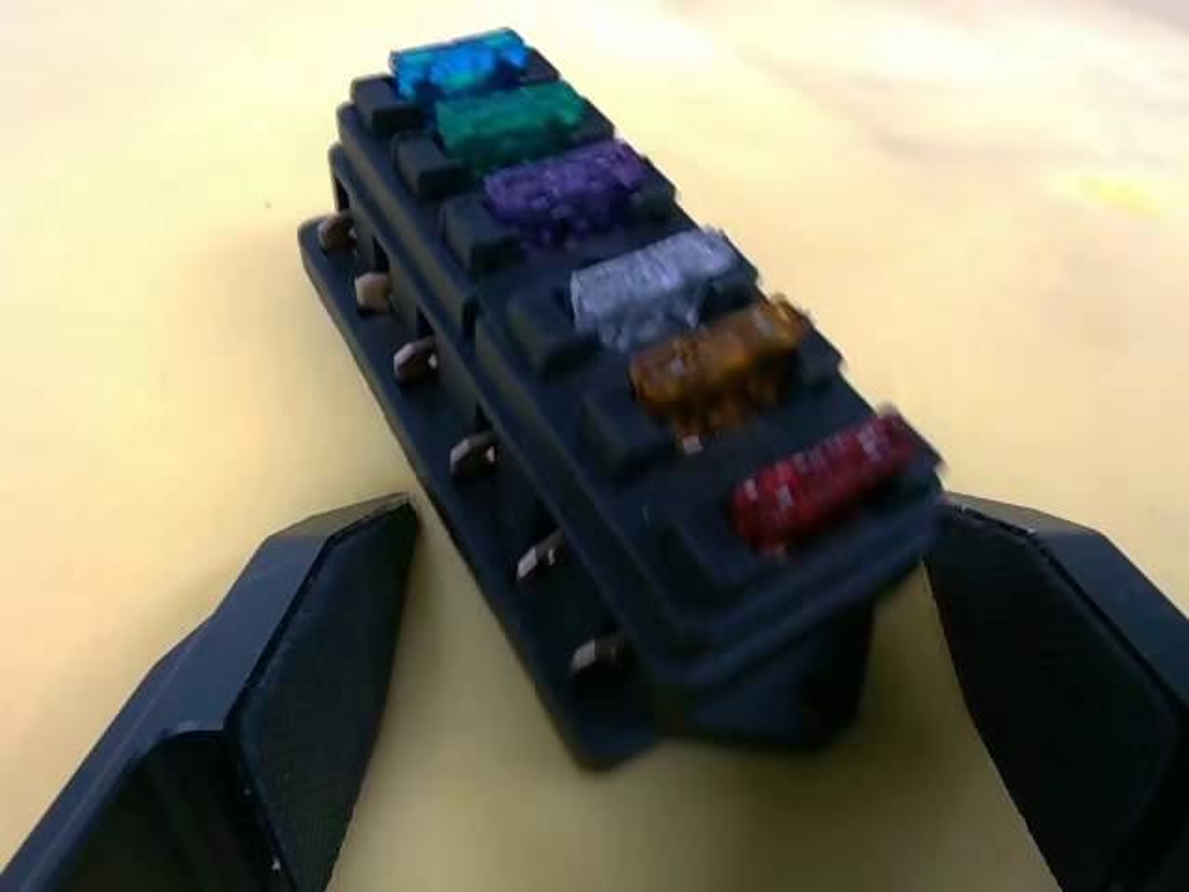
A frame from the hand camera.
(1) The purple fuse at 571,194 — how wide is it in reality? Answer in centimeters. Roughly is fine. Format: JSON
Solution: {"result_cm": 1}
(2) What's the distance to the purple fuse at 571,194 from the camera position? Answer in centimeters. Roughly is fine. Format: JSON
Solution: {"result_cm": 9}
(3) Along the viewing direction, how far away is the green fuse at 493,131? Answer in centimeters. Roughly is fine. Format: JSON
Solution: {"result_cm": 10}
